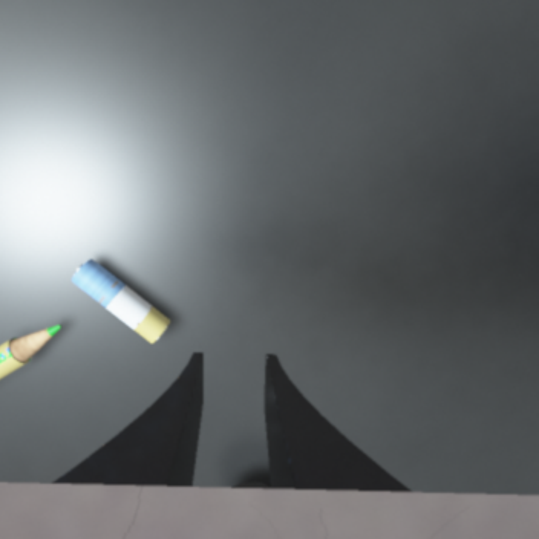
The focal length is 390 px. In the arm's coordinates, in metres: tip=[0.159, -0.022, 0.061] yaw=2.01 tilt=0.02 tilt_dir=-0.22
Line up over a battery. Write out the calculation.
Battery: at (120, 300)
Spot straight below the gripper: (237, 295)
Error right in the picture ≈ -0.056 m
Error up in the picture ≈ 0.001 m
Picture right, in the arm's axes = (cos(yaw), sin(yaw)) = (cos(2.01), sin(2.01)) = (-0.425, 0.905)
Picture up, in the arm's axes = (-sin(yaw), cos(yaw)) = (-0.905, -0.425)
Move = error right × picture right + error up × picture up = -0.056 × (-0.425, 0.905) + 0.001 × (-0.905, -0.425) = (0.023, -0.051) m
Target = tip + move = (0.159, -0.022) + (0.023, -0.051) = (0.182, -0.073) m
Distance to move = √(0.023² + (-0.051)²) = 0.056 m
Already lined up (within 0.02 m)? 0.056 ≥ 0.02, so no
